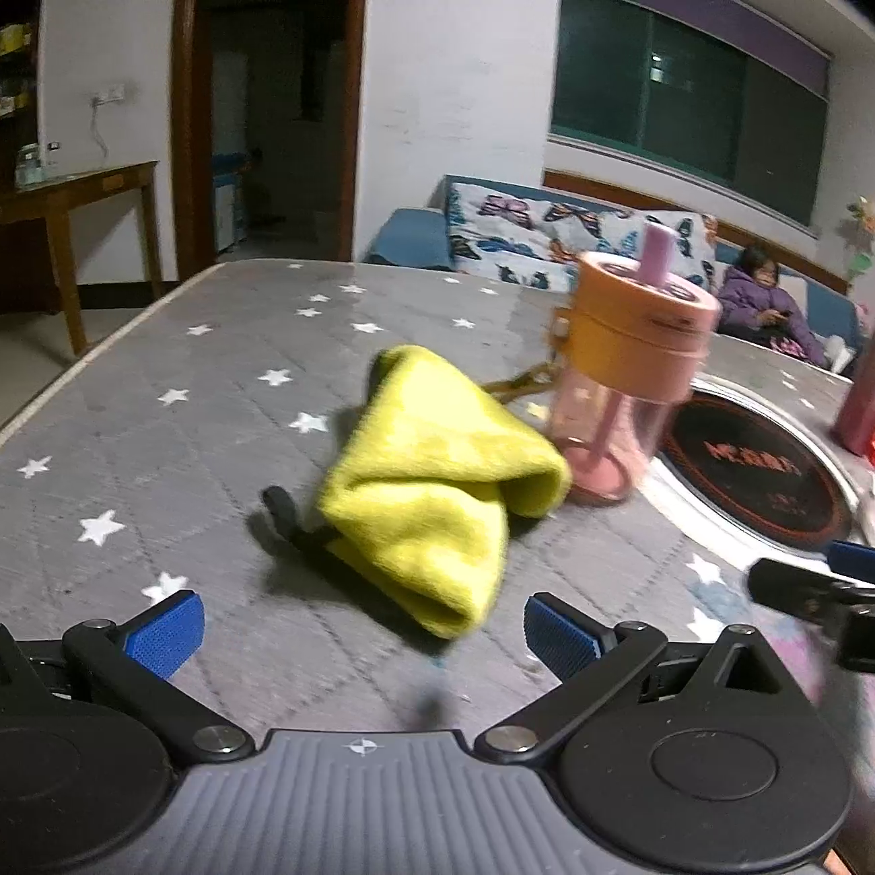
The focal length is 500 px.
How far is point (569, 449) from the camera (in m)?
0.268
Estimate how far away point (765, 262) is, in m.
1.480
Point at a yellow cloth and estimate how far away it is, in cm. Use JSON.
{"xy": [424, 481], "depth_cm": 20.0}
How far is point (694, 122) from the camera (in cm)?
191.2
